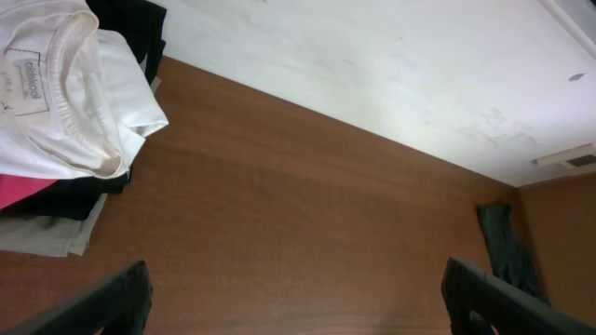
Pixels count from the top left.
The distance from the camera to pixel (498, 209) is 91 cm.
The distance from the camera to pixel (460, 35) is 44 cm.
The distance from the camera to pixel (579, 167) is 86 cm.
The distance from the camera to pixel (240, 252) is 44 cm.
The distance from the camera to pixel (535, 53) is 47 cm.
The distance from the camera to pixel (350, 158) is 64 cm.
